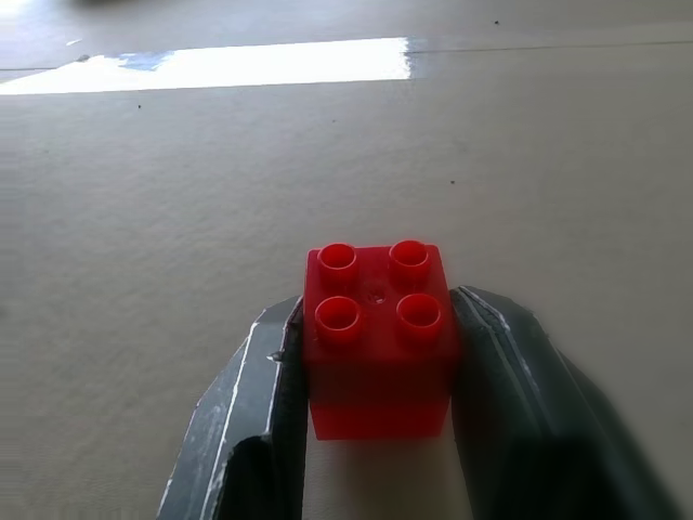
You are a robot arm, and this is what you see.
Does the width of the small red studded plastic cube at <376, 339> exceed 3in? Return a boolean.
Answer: false
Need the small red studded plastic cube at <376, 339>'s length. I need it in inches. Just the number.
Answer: 1.7
